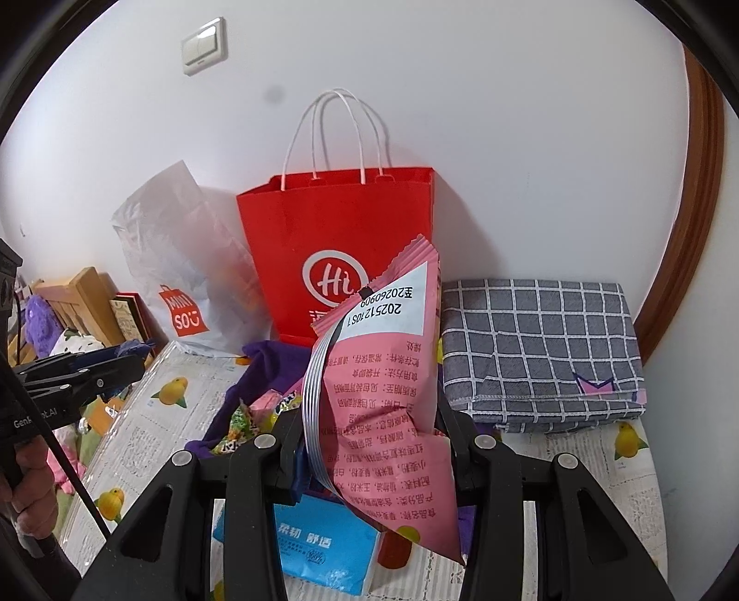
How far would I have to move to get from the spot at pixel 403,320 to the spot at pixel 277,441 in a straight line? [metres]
0.052 m
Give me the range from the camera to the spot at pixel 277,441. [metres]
0.076 m
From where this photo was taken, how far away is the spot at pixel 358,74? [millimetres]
264 mm
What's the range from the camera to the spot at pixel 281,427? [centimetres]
8.3 cm
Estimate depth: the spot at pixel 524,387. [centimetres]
31.8 cm
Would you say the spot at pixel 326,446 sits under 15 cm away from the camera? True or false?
true
